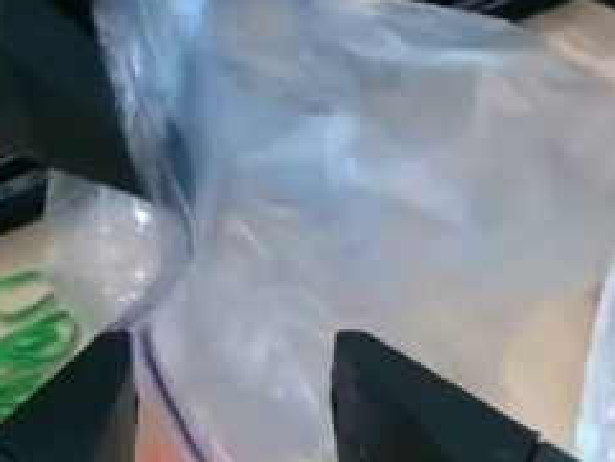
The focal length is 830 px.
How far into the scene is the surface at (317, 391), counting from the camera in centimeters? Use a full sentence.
The distance between the camera and the surface at (317, 391) comes out to 12.1 centimeters.
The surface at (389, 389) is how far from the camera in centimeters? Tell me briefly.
The surface at (389, 389) is at a depth of 8.9 centimeters.
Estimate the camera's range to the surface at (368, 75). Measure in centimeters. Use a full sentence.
In this image, the depth of the surface at (368, 75) is roughly 9.6 centimeters.
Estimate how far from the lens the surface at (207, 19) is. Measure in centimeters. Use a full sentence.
As far as I can tell, the surface at (207, 19) is 9.2 centimeters from the camera.
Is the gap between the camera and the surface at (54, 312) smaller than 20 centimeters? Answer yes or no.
No
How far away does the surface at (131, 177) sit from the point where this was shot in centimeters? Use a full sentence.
In camera coordinates, the surface at (131, 177) has a depth of 11.9 centimeters.
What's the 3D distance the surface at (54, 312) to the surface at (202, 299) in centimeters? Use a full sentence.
The real-world distance between the surface at (54, 312) and the surface at (202, 299) is approximately 39.2 centimeters.
